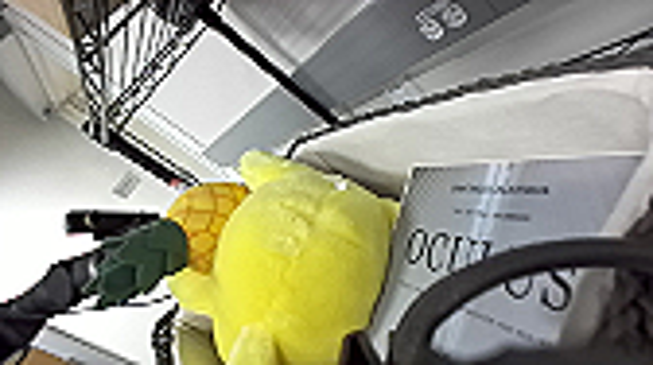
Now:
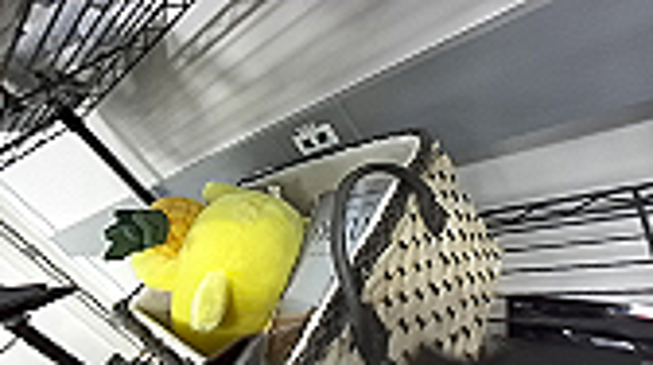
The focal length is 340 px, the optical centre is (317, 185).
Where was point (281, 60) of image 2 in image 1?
out of view
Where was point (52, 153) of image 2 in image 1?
[194, 65]
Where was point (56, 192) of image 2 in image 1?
[203, 106]
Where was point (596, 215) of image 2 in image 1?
out of view
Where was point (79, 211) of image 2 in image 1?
[225, 121]
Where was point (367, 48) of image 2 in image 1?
out of view
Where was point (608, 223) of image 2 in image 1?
out of view
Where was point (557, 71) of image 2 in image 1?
out of view
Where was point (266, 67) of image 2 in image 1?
out of view
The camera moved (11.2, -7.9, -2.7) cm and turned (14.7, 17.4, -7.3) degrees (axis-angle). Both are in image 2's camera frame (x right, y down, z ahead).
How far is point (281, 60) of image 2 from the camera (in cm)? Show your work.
Same point in image 1: out of view, so can't triangulate
Estimated depth ≈ 49.4 cm
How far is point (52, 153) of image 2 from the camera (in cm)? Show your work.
Same point in image 1: (194, 65)
Lens distortion: small
With the camera's turn undone = (194, 65) rotated by (-14.7, -17.4, 7.3) degrees = (86, 123)
Parallax in x = 86 − 52 = 34 px
Pixels from centre = 86 − 317 = -231 px
Depth = (focal length × move right − pixels from centre × move ahead) ÷ parallax = (340 × 11.2 − (-231) × (-2.7)) ÷ 34 = (3808 − 623.7) ÷ 34 = 3184.3 ÷ 34 = 93.7 cm
